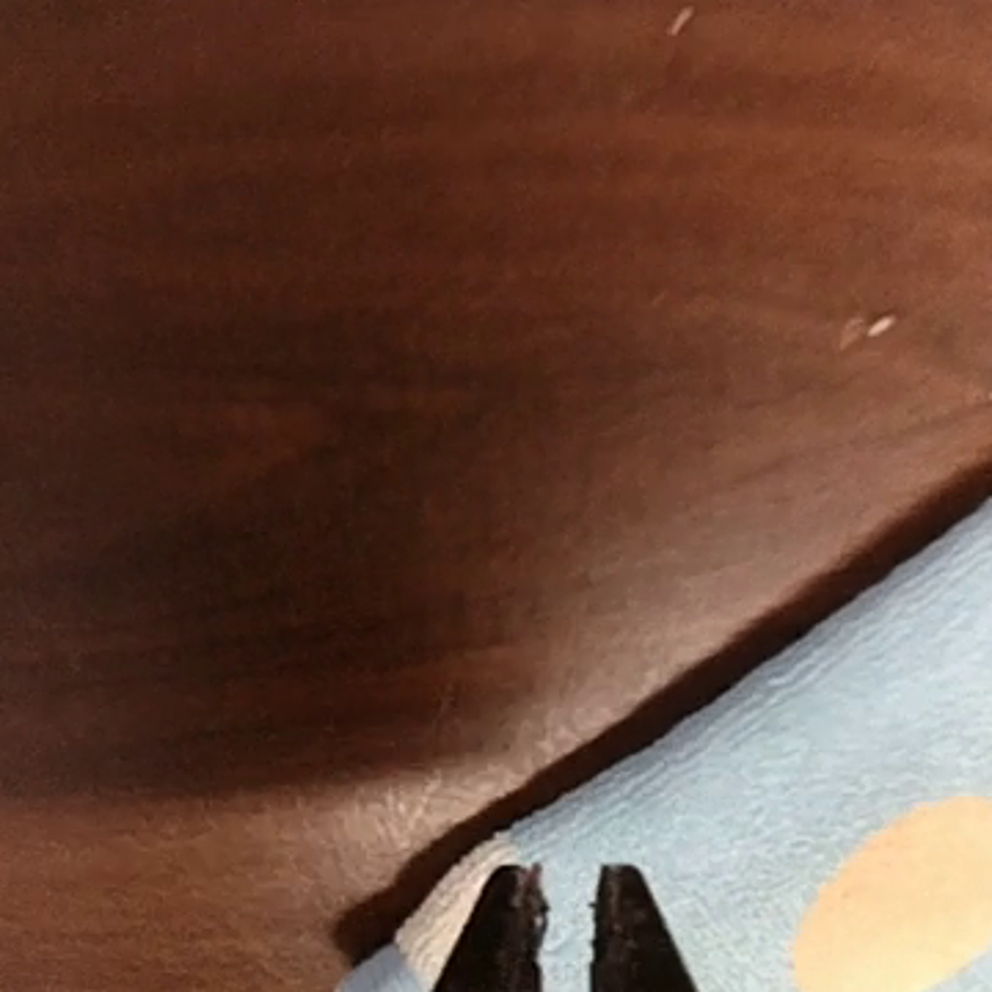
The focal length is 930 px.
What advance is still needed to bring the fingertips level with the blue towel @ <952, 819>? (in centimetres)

3.6 cm

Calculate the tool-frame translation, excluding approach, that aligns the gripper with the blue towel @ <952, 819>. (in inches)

right by 2.6 in, down by 1.2 in

